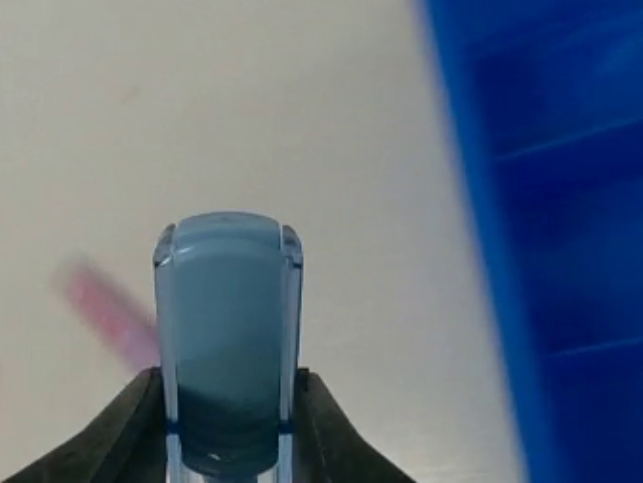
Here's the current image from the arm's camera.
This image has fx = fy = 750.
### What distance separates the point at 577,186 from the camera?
34.1 centimetres

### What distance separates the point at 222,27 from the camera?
46.1 centimetres

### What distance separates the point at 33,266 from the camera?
46.0 centimetres

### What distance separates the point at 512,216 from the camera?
35.4 centimetres

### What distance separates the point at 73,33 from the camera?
51.0 centimetres

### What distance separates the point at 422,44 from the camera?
40.7 centimetres

